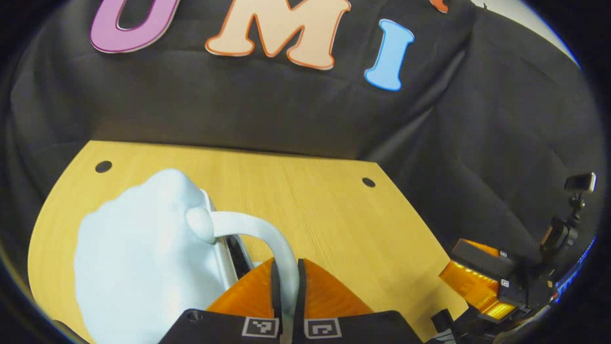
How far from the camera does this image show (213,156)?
563 millimetres

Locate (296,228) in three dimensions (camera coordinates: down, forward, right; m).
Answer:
(0.142, 0.450, -0.018)

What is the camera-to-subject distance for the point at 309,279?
0.109 metres

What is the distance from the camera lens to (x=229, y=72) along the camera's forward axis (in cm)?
44.2

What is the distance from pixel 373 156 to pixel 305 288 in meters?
0.767

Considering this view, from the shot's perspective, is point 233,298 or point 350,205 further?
point 350,205

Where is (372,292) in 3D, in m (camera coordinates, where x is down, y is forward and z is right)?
(0.281, 0.354, 0.143)

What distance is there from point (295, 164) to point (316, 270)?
0.548 m

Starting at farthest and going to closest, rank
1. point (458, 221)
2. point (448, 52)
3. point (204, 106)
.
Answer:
point (458, 221)
point (448, 52)
point (204, 106)

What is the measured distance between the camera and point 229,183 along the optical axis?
1.643 ft

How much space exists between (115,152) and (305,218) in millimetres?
590

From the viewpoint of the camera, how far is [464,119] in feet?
2.330

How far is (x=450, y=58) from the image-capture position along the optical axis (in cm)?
60.6

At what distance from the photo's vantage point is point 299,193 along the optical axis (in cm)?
54.9

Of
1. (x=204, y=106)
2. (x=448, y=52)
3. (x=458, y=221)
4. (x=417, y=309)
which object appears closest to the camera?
(x=417, y=309)

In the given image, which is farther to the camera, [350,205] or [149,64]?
[350,205]

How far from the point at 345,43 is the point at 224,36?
0.318m

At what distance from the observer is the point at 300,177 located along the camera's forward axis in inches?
23.98

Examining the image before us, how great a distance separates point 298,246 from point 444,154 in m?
0.776

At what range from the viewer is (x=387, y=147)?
0.774 metres

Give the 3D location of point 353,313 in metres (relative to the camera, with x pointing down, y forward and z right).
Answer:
(0.073, 0.074, 0.023)

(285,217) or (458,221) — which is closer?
(285,217)

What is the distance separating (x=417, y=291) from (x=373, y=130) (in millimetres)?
606
